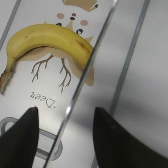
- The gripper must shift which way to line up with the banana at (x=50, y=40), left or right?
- From what I can see, left.
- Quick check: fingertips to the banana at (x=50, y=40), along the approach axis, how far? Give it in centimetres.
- Approximately 18.7 cm.
